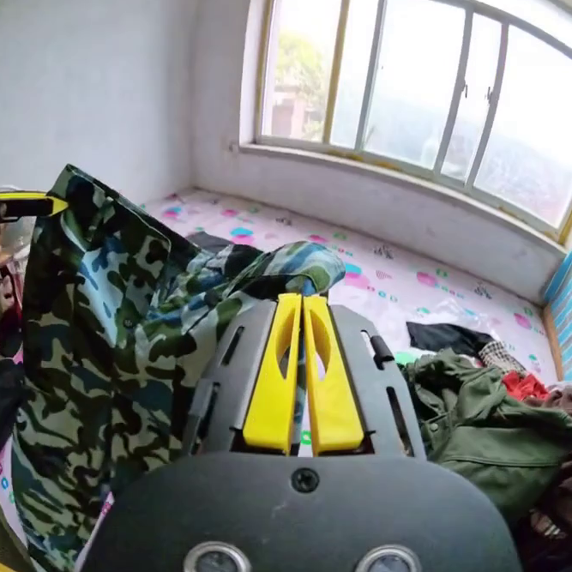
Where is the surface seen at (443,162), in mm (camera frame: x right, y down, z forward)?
(1055, -848, 1281)

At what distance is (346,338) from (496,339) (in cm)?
128.6

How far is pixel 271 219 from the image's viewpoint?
5.895 feet

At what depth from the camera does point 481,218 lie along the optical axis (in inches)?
45.79

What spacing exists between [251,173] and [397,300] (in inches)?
62.23

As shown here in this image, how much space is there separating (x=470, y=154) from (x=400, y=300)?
1.138 m

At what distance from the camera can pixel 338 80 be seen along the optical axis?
1.346 metres

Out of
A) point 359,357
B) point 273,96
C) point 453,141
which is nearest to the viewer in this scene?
point 359,357

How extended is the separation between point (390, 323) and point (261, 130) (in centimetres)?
186.1

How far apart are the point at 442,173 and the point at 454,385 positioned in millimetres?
1446

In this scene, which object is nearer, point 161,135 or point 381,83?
point 381,83

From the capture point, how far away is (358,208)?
63.64 inches

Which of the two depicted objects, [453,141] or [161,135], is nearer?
[453,141]

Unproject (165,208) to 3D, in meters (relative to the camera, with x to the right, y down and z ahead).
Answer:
(-1.021, -0.652, 1.840)

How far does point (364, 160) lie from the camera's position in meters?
1.567

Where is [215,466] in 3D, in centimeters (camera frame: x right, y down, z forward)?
(-1.7, 4.1, 4.5)

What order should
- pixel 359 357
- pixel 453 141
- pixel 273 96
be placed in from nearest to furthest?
pixel 359 357 < pixel 453 141 < pixel 273 96

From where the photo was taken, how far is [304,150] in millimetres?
1749

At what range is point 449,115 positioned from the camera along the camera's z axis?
109.0 centimetres

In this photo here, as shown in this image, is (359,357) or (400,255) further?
(400,255)

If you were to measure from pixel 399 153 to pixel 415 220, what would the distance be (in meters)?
0.506

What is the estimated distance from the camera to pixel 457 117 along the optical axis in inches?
41.91

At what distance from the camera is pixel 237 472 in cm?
4.4
